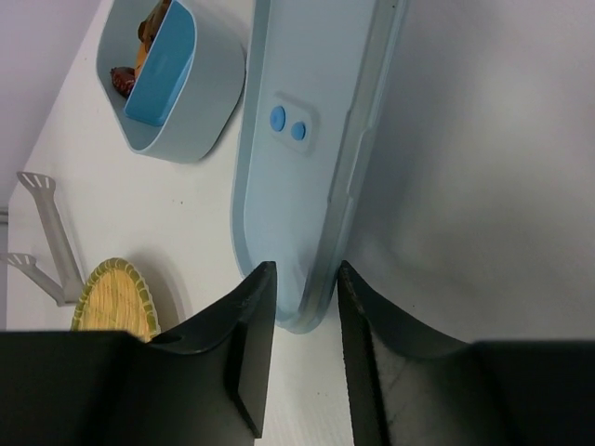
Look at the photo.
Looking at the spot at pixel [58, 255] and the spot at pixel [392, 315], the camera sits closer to the spot at pixel [392, 315].
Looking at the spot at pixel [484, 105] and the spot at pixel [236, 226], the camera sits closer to the spot at pixel [484, 105].
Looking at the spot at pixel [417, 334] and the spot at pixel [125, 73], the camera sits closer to the spot at pixel [417, 334].
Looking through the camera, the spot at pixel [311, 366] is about 0.18m away.
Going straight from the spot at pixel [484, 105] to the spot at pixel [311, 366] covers 0.14m.
